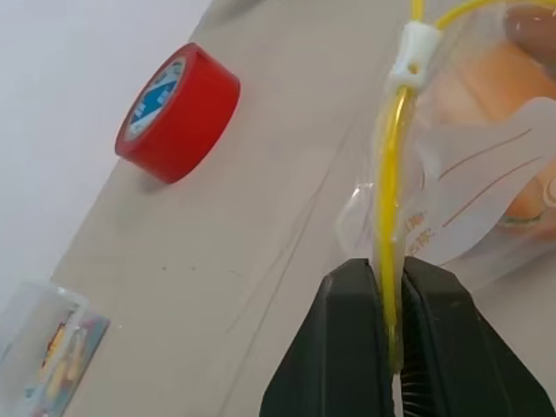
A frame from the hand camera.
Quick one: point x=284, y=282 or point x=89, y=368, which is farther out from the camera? point x=89, y=368
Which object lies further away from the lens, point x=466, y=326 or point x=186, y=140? point x=186, y=140
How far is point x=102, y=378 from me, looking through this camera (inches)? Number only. 14.3
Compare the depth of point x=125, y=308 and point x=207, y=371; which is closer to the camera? point x=207, y=371
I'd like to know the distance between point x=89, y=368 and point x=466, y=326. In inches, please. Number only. 14.4
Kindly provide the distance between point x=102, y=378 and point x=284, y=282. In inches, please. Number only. 7.0
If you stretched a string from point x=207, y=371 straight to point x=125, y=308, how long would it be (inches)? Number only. 5.7
